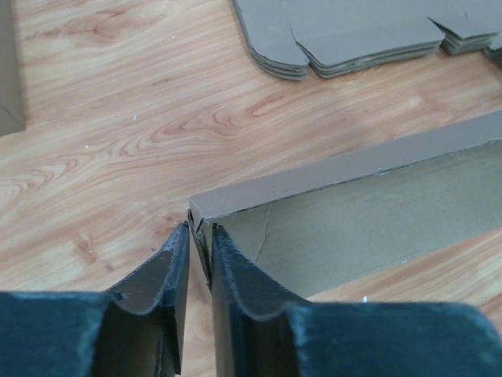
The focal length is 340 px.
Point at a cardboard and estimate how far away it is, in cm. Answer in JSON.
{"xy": [330, 220], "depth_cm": 16.8}
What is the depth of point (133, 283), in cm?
8.4
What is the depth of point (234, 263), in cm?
9.8
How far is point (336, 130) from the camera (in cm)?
39.9
